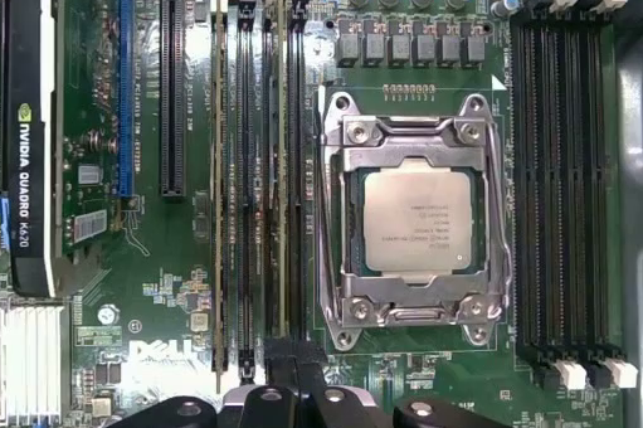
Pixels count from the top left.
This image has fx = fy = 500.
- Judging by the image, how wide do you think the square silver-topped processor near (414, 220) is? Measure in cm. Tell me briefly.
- The physical width of the square silver-topped processor near (414, 220) comes out to 4.4 centimeters.
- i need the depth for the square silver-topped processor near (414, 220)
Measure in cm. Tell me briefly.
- The camera sees the square silver-topped processor near (414, 220) at a depth of 19.5 centimeters.
